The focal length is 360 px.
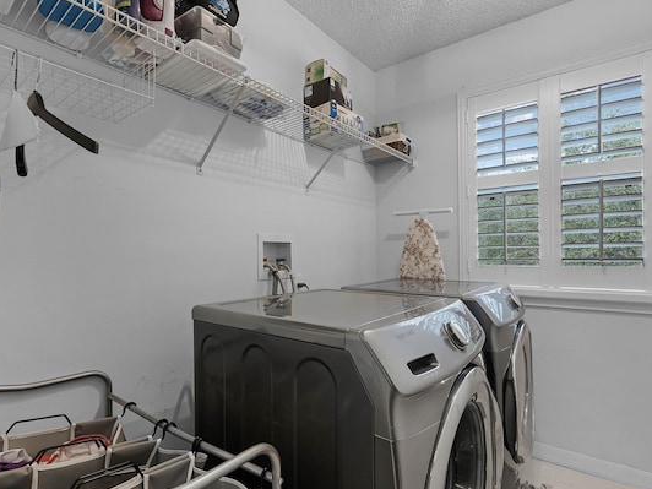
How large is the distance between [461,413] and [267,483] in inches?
21.4

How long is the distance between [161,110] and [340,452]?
1.32 meters

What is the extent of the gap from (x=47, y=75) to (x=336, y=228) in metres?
1.57

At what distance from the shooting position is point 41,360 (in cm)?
105

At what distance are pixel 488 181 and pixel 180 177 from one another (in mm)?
1861

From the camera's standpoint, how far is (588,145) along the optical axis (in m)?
2.03

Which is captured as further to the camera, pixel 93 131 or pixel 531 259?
pixel 531 259

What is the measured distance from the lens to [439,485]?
813mm

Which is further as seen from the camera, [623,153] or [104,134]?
[623,153]

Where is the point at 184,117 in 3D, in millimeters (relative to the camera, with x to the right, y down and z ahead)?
(-578, -519, 1460)

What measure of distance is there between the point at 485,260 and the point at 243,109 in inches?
68.4

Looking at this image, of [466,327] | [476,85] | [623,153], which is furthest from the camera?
[476,85]

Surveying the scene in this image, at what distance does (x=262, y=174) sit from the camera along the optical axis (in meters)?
1.79

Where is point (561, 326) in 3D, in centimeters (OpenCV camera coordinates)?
(137, 48, 209)

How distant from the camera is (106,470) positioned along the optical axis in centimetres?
76

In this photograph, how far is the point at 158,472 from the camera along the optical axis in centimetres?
72

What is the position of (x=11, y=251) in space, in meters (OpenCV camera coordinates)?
(-0.89, 0.02, 1.00)

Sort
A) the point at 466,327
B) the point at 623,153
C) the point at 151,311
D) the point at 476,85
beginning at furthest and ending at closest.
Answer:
the point at 476,85 > the point at 623,153 > the point at 151,311 > the point at 466,327

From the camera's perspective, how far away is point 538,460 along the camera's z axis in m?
2.13

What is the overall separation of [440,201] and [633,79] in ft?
3.81

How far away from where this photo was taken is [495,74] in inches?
91.9

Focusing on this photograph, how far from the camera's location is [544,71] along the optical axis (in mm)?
2164
